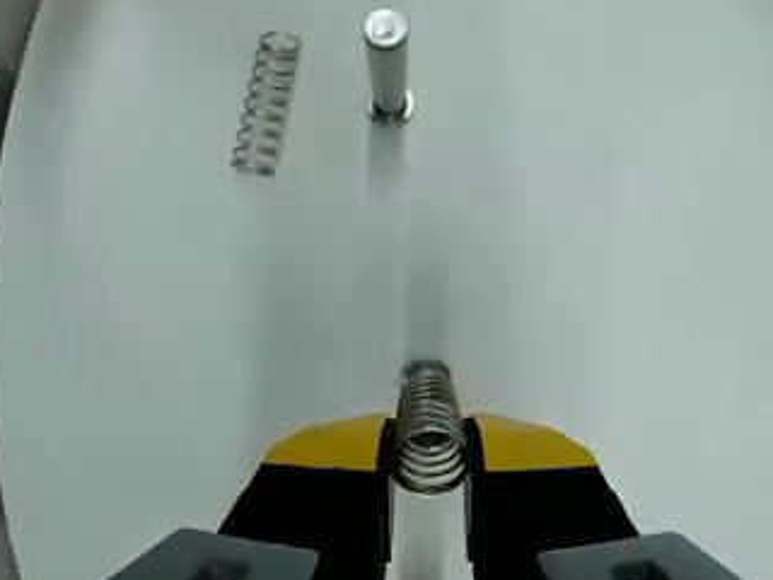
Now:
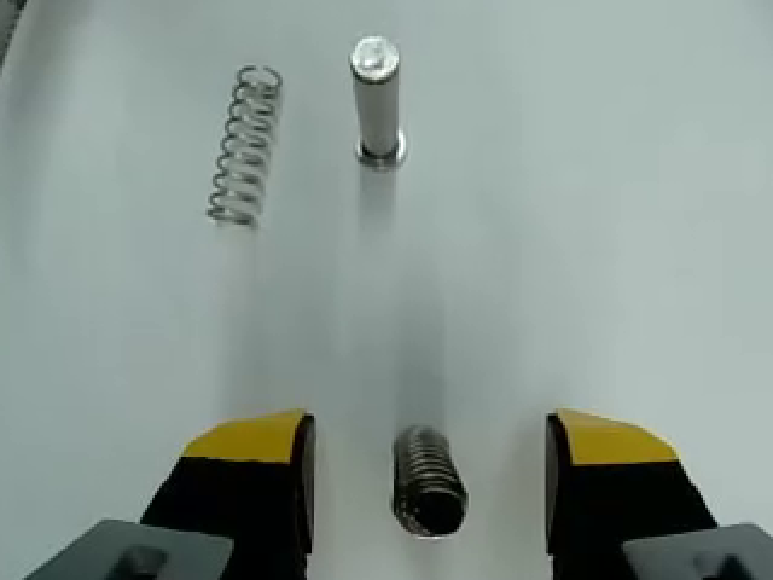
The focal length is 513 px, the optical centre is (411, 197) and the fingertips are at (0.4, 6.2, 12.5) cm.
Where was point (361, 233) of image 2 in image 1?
[371, 183]
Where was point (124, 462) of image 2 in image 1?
[151, 410]
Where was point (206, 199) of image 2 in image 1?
[230, 152]
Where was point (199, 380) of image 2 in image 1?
[222, 328]
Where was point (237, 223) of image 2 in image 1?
[258, 173]
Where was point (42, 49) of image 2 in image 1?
[68, 19]
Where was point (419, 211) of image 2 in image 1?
[425, 165]
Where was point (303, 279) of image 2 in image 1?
[318, 226]
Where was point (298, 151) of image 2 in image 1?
[314, 108]
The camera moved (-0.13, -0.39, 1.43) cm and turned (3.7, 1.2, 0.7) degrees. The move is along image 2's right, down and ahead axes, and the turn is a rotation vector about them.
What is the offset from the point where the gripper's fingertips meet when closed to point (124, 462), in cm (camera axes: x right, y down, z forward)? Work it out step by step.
Match in image 1: (151, 410)
Lens distortion: too large to triangulate
Estimated depth ~ 13.6 cm
Right of the camera ~ -9.7 cm
Down from the camera ~ 8.9 cm
From the fingertips = (right, down, depth) - fingertips = (-9.7, 8.9, 13.6) - (0.4, 6.2, 12.5) = (-10.1, 2.7, 1.1) cm
Between the fingers? no
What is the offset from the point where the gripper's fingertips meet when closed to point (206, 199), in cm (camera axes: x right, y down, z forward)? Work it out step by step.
Match in image 1: (230, 152)
Lens distortion: too large to triangulate
Estimated depth ~ 16.3 cm
Right of the camera ~ -6.9 cm
Down from the camera ~ 0.1 cm
From the fingertips = (right, down, depth) - fingertips = (-6.9, 0.1, 16.3) - (0.4, 6.2, 12.5) = (-7.3, -6.1, 3.8) cm
Between the fingers? no
